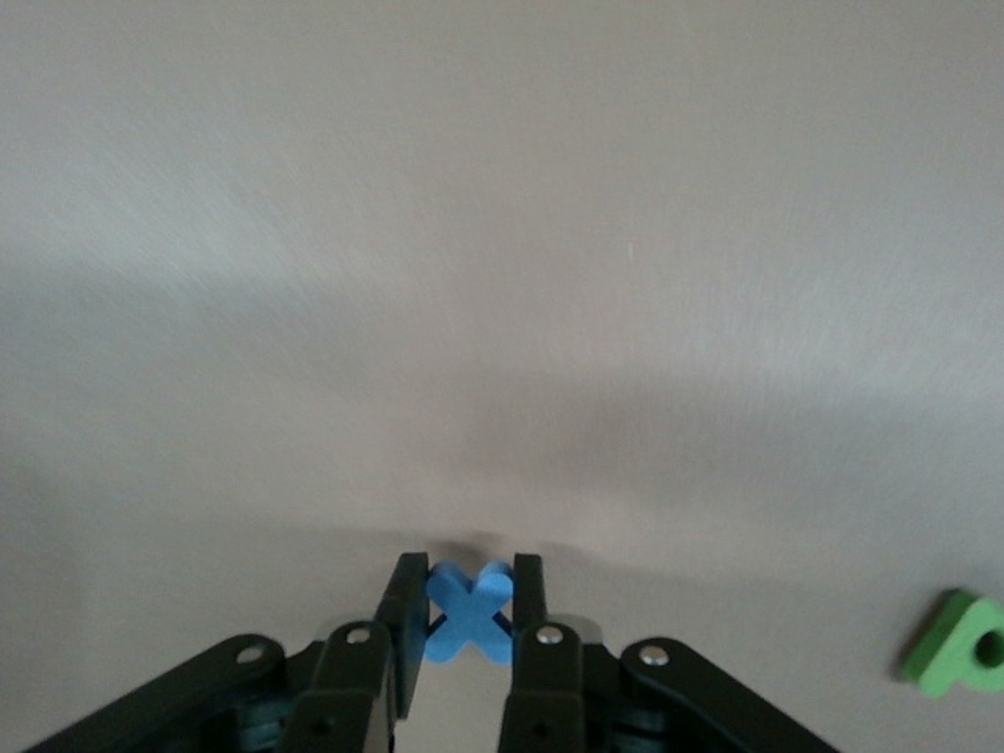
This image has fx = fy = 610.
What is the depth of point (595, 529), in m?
0.173
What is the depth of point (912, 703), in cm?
17.9
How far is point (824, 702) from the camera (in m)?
0.178
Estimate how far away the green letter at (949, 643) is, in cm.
16.4
